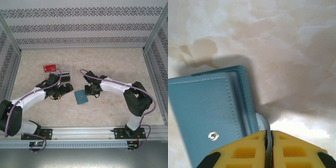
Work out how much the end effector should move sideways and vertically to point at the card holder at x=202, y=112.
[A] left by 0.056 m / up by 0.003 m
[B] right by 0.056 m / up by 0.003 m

[A] left by 0.056 m / up by 0.003 m

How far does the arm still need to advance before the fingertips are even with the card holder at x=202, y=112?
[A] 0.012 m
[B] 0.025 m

[B] 0.025 m

